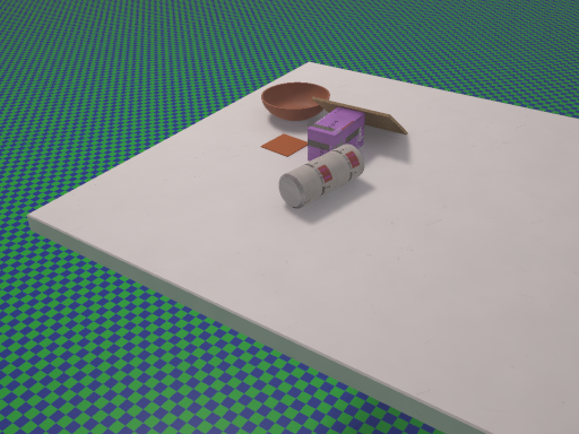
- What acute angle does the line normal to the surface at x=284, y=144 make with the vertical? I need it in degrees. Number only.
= 0
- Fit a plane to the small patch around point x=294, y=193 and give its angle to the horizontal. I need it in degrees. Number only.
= 89
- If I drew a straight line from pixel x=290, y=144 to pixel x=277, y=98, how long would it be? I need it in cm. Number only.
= 16.3
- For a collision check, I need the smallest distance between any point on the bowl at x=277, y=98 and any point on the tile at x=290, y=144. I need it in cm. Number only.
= 3.5
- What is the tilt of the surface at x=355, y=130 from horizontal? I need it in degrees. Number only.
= 90
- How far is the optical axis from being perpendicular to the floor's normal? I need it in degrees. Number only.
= 33
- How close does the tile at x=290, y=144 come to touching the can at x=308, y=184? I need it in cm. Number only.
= 9.1
